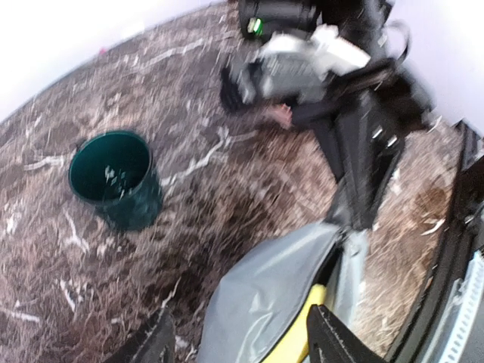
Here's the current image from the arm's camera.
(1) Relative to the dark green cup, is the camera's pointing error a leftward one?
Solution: no
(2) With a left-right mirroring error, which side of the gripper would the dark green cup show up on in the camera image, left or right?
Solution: right
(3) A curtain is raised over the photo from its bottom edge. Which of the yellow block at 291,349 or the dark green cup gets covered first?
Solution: the yellow block
